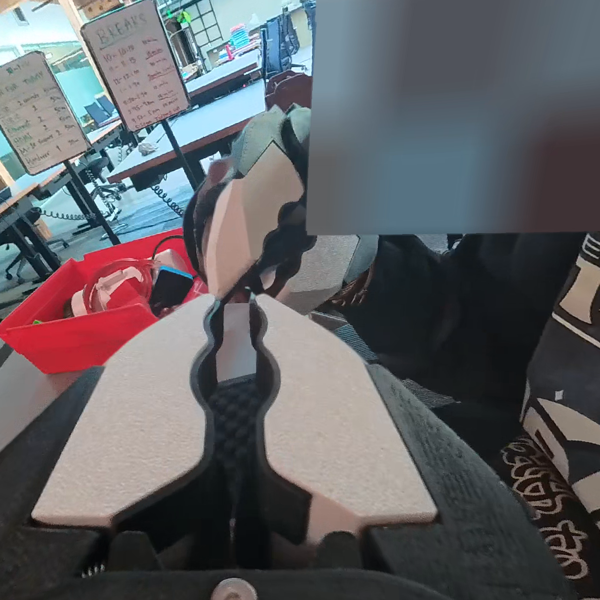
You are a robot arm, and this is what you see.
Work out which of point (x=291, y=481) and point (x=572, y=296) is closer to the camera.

point (x=291, y=481)

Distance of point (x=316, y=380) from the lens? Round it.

4 inches

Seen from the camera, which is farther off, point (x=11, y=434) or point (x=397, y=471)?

point (x=11, y=434)

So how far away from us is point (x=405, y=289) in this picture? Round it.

15 inches

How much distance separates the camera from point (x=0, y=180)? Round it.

155 inches

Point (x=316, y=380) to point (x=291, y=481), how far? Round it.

1 inch

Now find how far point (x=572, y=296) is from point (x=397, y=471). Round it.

10 inches

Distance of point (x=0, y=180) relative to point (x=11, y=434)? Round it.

184 inches

